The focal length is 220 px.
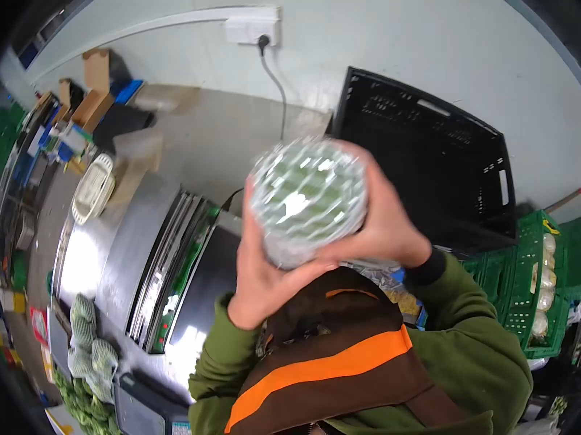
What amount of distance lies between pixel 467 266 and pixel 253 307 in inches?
51.51

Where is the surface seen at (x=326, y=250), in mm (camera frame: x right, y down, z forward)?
(32, 30, 198)

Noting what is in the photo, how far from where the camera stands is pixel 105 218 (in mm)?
693

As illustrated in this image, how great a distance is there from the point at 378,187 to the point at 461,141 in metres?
0.680

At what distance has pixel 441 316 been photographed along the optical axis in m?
0.266

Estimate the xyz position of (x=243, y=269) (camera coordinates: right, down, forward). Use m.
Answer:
(-0.052, 0.058, 0.240)

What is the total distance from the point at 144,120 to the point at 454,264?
1.265 meters

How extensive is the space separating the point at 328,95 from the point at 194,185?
0.641 meters

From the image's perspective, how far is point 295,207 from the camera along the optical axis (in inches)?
7.04

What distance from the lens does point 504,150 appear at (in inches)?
17.94

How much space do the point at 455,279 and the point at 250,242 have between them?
0.296 m

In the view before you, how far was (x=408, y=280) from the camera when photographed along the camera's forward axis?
12.04 inches

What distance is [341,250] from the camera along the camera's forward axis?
20.2 centimetres

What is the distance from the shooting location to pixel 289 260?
230 millimetres

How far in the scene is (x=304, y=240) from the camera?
0.189 m

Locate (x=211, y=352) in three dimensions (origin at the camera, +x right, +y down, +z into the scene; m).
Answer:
(-0.121, 0.200, 0.272)

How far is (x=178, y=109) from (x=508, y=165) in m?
1.320

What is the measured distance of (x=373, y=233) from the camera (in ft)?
0.700
